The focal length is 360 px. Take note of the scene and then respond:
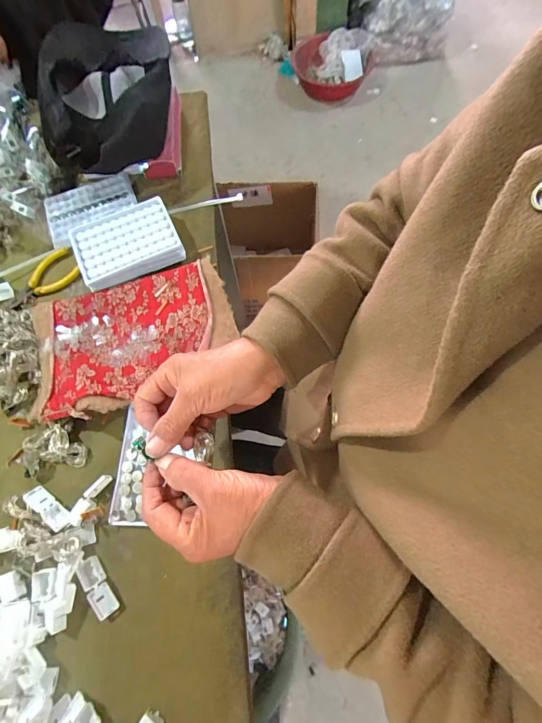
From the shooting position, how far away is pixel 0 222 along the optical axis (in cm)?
52.3

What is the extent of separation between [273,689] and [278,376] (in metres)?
0.834

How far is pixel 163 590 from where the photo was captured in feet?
1.139

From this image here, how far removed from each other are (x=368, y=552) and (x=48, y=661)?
1.038 ft

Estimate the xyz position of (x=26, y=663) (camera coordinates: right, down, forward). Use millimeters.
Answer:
(-215, 266, 315)

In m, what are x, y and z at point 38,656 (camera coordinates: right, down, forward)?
(-0.208, 0.263, 0.320)

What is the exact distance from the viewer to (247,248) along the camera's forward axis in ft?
4.267

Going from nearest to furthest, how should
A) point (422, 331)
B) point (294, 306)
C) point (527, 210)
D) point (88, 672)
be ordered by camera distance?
1. point (527, 210)
2. point (422, 331)
3. point (294, 306)
4. point (88, 672)

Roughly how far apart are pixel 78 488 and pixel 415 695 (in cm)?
34.6

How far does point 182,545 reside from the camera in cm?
25.8

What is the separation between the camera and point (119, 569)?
1.162 ft

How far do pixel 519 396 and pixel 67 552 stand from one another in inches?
15.75

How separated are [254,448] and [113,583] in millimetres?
323

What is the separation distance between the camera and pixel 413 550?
20.8 cm

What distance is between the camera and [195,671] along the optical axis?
0.321 meters

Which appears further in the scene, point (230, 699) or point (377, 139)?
point (377, 139)

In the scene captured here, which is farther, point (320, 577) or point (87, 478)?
point (87, 478)

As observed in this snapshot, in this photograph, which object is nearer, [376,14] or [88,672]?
[88,672]

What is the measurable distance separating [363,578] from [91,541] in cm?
27.9

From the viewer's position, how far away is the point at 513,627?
0.154m

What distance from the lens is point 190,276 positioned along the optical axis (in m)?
0.451

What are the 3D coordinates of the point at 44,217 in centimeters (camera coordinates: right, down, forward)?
(-32.1, -20.4, 50.8)

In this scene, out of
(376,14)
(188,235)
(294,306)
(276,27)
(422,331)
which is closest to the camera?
(422,331)
